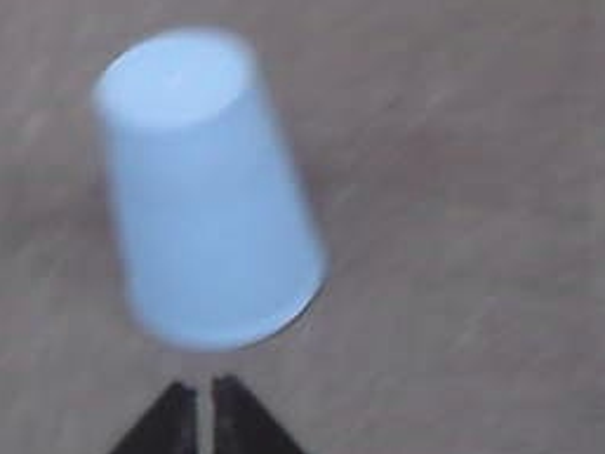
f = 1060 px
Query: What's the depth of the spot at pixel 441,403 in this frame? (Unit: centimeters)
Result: 40.1 cm
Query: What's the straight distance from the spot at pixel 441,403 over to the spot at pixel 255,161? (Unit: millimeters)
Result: 112 mm
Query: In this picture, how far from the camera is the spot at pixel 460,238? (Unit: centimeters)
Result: 45.7 cm
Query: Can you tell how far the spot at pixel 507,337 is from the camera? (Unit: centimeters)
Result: 41.9 cm
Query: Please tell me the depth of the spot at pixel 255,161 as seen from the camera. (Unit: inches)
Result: 15.3 in
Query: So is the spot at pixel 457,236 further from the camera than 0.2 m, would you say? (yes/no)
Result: yes
